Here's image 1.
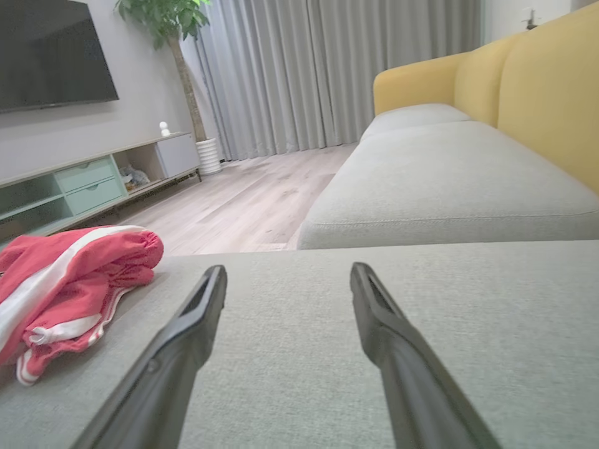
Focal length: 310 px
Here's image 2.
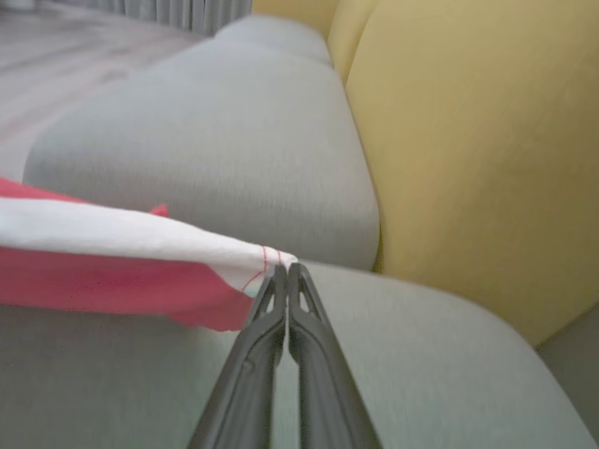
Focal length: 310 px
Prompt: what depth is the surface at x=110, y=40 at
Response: 2.126 m.

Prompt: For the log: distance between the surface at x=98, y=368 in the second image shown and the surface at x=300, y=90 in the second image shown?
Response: 0.812 m.

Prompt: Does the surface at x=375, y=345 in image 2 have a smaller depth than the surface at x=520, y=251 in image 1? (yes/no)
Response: Yes.

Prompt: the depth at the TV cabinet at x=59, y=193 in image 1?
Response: 1.840 m.

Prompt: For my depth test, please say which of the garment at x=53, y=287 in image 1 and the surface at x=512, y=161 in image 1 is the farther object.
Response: The surface at x=512, y=161 in image 1.

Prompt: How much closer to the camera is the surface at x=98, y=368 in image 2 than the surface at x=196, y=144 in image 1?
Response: 2.930 m.

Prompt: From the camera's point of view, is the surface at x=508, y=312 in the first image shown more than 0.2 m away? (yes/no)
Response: Yes.

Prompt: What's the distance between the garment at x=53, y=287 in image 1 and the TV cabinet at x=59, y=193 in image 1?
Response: 1.988 m.

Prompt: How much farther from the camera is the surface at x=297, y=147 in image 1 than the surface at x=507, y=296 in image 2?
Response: 3.393 m.

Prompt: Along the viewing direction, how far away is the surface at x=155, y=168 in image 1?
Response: 2.665 m.

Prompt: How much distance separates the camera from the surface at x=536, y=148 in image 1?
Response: 0.917 m.

